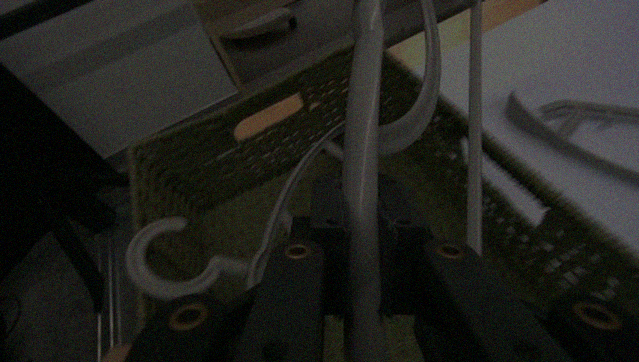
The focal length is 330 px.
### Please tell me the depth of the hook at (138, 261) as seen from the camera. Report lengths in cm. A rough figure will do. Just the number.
21

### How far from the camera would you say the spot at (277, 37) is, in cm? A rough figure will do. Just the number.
176

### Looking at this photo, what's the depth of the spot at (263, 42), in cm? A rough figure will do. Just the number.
176

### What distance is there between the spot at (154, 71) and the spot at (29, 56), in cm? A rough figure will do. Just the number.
36

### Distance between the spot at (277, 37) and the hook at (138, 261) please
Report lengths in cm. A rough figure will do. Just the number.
176

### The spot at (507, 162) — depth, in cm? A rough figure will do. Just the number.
20

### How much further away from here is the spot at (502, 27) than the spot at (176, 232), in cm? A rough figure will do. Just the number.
17

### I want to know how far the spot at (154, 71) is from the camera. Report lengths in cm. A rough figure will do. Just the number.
122

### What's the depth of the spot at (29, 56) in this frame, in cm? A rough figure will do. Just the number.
102

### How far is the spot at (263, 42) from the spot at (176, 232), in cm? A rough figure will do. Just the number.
167

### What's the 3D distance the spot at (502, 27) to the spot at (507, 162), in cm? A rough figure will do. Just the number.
36

